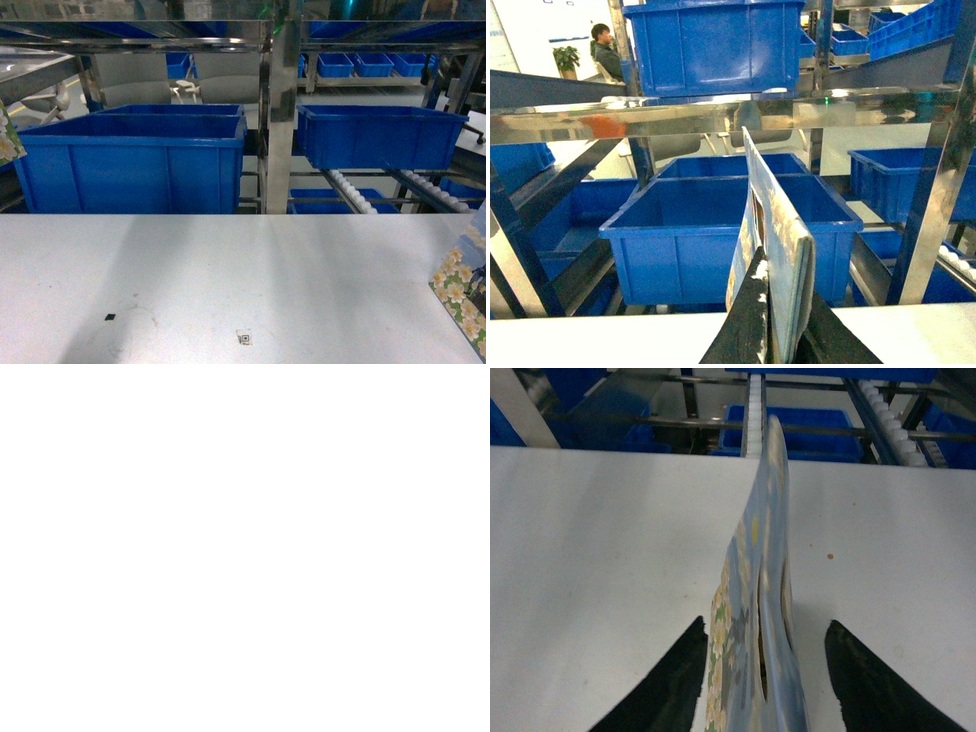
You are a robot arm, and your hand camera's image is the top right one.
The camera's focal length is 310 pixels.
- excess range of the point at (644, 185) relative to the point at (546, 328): 68cm
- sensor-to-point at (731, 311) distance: 7cm
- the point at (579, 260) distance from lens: 70cm
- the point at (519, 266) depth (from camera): 48cm
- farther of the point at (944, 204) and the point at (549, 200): the point at (549, 200)
